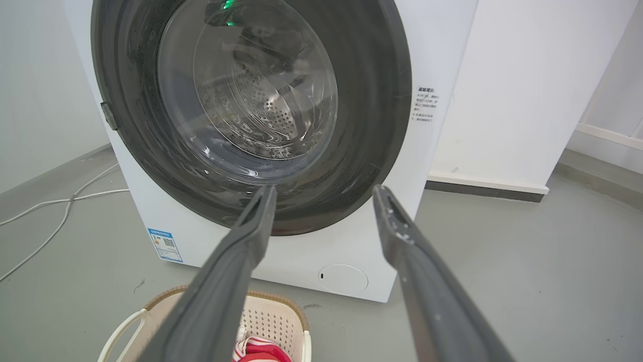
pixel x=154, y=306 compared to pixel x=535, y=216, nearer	pixel x=154, y=306
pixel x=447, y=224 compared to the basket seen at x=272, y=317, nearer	the basket seen at x=272, y=317
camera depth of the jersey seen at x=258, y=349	48.7 cm
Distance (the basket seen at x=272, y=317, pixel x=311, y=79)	44.9 cm
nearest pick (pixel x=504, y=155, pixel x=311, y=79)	pixel x=311, y=79
